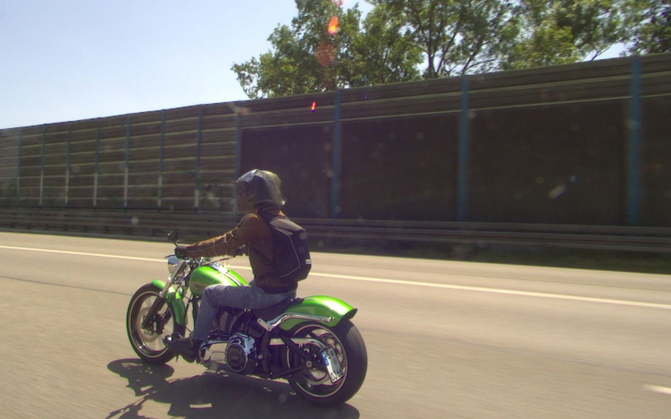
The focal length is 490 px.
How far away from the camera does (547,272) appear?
35.3ft

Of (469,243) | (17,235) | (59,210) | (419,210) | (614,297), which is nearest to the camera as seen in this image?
(614,297)

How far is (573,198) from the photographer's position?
13.3 metres

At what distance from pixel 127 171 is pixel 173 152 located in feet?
9.12

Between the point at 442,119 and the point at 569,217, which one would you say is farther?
the point at 442,119

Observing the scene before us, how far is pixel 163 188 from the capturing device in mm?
19544

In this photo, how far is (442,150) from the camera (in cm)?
1473

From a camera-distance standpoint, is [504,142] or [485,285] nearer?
[485,285]

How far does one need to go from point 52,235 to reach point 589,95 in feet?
60.9

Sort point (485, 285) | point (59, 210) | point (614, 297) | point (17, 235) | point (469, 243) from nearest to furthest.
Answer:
point (614, 297)
point (485, 285)
point (469, 243)
point (17, 235)
point (59, 210)

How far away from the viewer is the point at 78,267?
402 inches

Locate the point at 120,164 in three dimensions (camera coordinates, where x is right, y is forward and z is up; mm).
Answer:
(-9378, 20689, 1855)

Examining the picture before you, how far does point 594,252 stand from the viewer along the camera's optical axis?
12.9 meters

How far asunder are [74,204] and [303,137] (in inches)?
490

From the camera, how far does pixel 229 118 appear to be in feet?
59.5

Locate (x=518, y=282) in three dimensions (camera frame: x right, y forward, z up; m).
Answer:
(3.22, 9.23, -1.25)

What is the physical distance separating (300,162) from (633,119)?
30.6ft

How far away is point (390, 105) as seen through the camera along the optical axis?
15477mm

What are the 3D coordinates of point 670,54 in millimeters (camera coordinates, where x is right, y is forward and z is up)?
(7950, 12558, 3576)

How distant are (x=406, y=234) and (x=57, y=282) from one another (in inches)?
345

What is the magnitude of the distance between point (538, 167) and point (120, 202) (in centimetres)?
1631

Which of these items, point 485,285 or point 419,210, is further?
point 419,210

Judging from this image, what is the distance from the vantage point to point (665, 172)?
12506mm
